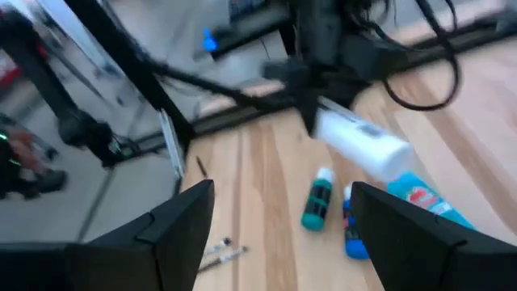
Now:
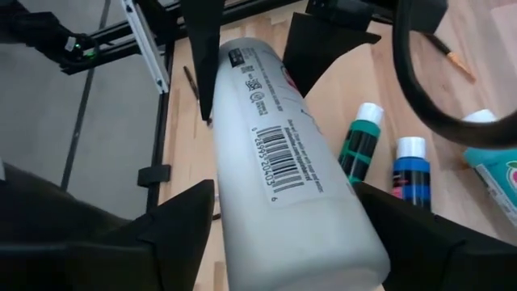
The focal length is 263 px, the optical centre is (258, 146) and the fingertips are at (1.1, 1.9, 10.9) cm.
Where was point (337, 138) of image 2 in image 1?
[305, 195]
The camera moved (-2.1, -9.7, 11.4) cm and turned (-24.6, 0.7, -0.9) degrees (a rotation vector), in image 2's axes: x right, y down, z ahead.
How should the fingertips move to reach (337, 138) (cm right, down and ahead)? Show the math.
Match in image 1: (305, 195)
Lens distortion: small
Without the rotation = (305, 195) rotated by (24.6, -0.7, 0.9) degrees = (302, 81)
Parallax in y = 81 - 138 = -57 px
Pixels from centre = 81 - 146 = -65 px
Depth = (focal length × move down - pixels from centre × move ahead) / parallax = (263 × (-9.7) - (-65) × 11.4) / (-57) = (-2551.1 - (-741)) / (-57) = -1810.1 / (-57) = 31.8 cm
Right of the camera = (x - centre x) × depth / focal length = (337 - 258) × 31.8 / 263 = 9.6 cm
Down from the camera = (y - centre y) × depth / focal length = (138 - 146) × 31.8 / 263 = -1.0 cm
Offset = (right, down, depth) - fingertips = (9.6, -1.0, 31.8) - (1.1, 1.9, 10.9) = (8.5, -2.9, 20.9) cm
Between the fingers? no
